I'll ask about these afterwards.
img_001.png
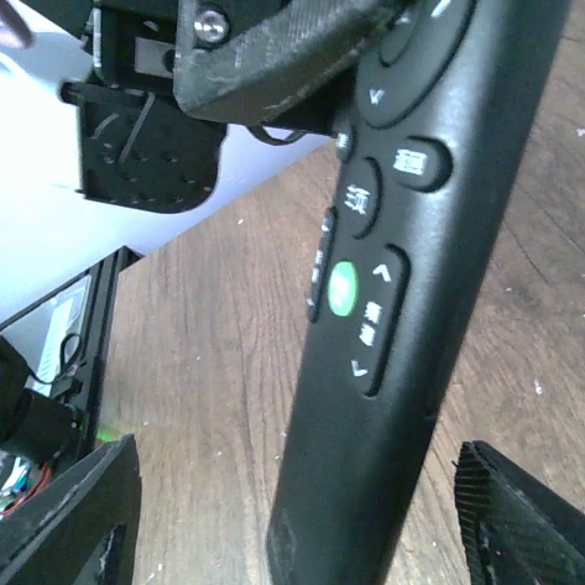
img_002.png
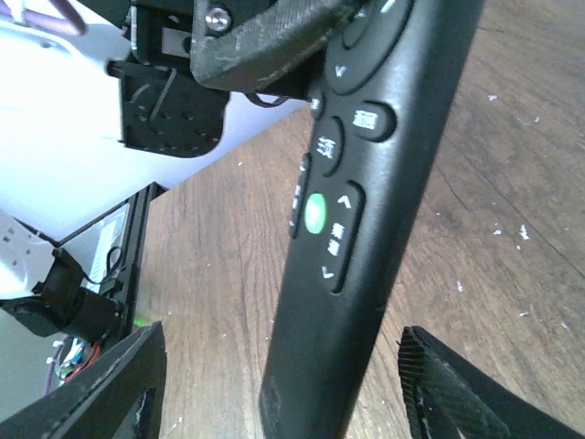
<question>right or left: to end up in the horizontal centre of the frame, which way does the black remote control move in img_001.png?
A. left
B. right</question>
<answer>A. left</answer>
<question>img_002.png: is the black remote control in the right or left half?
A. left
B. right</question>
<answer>B. right</answer>
